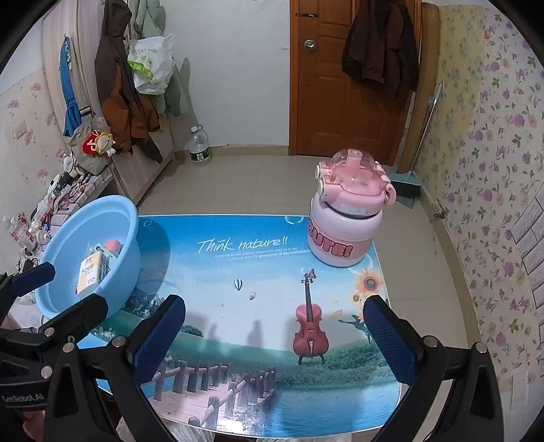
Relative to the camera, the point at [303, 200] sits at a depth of 128 centimetres.
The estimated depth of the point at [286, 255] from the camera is 34 centimetres.
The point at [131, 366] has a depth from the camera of 5 centimetres.
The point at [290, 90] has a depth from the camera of 128 centimetres.
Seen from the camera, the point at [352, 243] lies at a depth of 26 centimetres.
